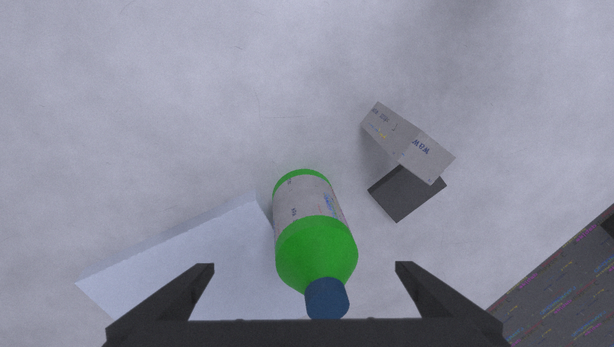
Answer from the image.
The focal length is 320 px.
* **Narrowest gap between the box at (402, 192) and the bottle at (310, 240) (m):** 0.040
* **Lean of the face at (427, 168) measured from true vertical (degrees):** 90
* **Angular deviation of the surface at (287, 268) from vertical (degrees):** 34
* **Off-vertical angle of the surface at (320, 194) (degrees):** 0
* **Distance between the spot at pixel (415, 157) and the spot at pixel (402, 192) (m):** 0.126
